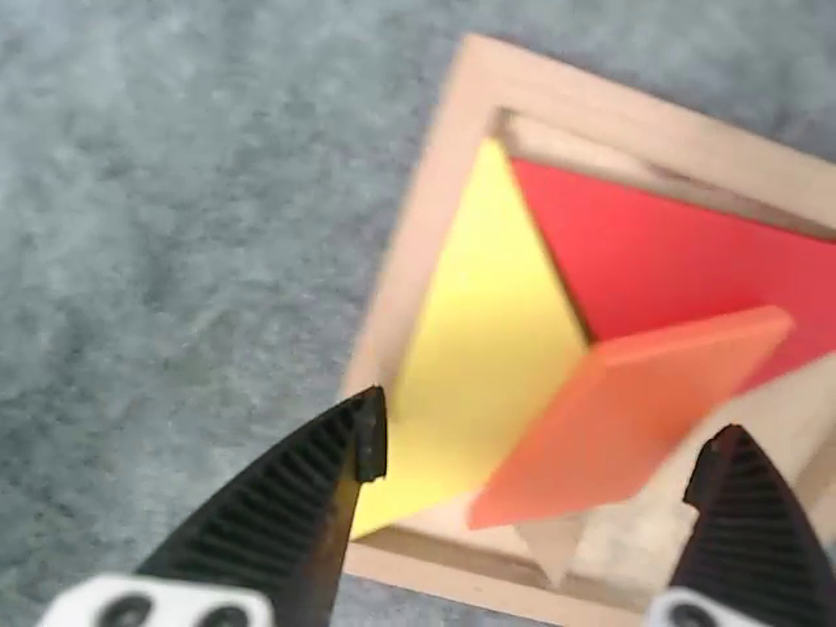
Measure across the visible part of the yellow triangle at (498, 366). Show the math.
Physical size ≈ 3.4 cm
Opposite edges: (414, 334), (556, 388)
Size in the image = sqrt((556 - 414)^2 + (388 - 334)^2) = 152 px
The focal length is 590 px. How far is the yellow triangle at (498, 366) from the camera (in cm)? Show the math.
Depth = focal length * physical size / size in the image = 590 * 3.4 / 152 = 13.2 cm
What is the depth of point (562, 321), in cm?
12.8
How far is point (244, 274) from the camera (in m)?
0.140
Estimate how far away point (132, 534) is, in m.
0.160
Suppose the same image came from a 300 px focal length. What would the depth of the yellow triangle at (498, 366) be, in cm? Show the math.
Depth = focal length * physical size / size in the image = 300 * 3.4 / 152 = 6.7 cm
